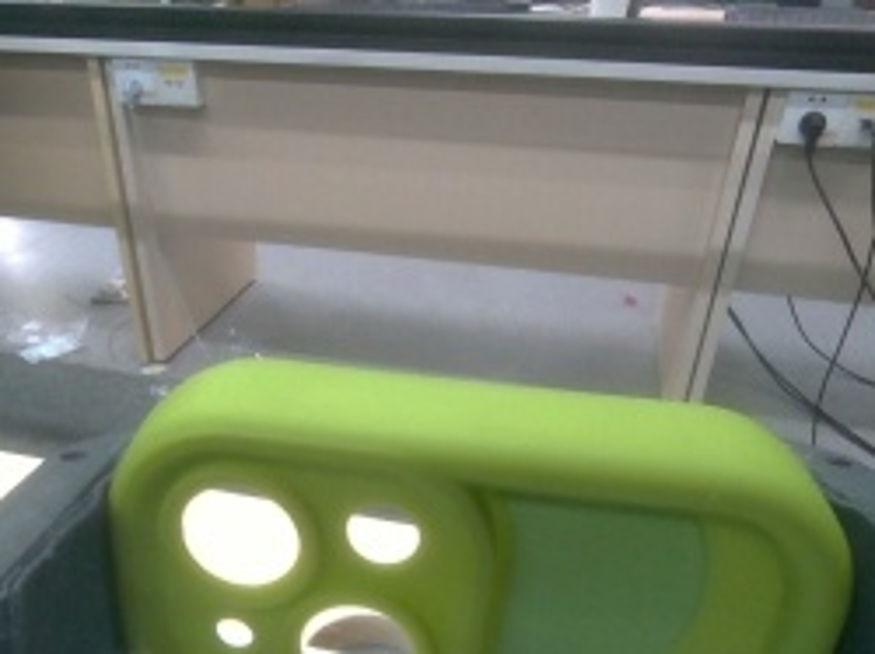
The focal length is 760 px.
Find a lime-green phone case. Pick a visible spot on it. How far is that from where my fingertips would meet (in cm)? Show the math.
Where the fingertips would meet: at (430, 465), depth ≈ 11.2 cm
Lime-green phone case: at (488, 589), depth ≈ 7.9 cm
Ahead = object depth − fingertip depth = 7.9 − 11.2 = -3.3 cm
Right of the fingertips ≈ 0.3 cm
Down from the fingertips ≈ 1.1 cm
Total distance = √(ahead² + right² + down²) = √((-3.3)² + 0.3² + 1.1²) = 3.5 cm
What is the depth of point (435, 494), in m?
0.076
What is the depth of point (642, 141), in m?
1.293
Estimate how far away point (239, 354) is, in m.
1.819
